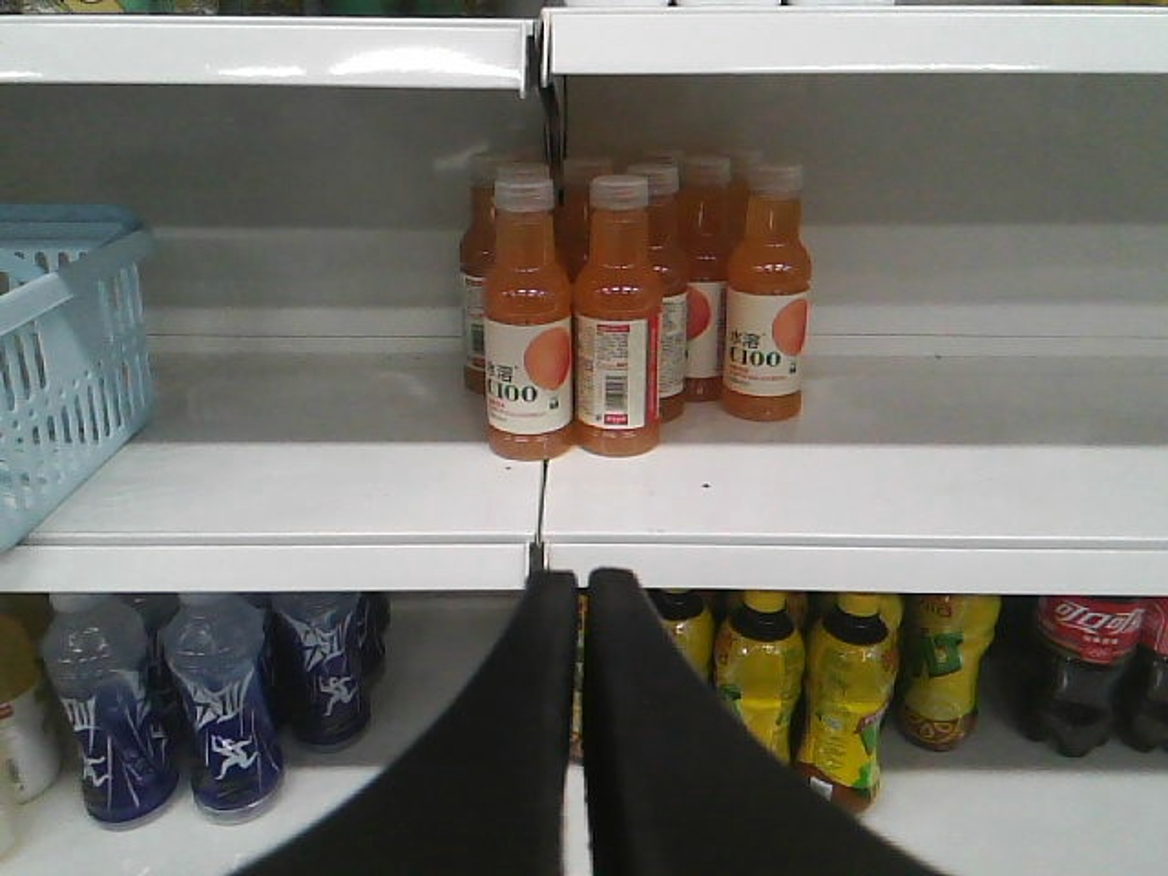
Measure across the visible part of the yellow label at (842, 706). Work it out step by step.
Real size ≈ 5.2 cm
Opposite edges: (810, 702), (882, 713)
Size in pixels = √((882 − 810)² + (713 − 702)²) = 73 px
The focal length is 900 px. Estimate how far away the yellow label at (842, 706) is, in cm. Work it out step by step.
Distance = focal length × real size / size in pixels = 900 × 5.2 / 73 = 64.1 cm
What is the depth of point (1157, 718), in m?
0.770
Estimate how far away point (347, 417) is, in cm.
72.9
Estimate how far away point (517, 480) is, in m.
0.628
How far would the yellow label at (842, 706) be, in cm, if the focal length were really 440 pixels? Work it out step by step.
Distance = focal length × real size / size in pixels = 440 × 5.2 / 73 = 31.3 cm
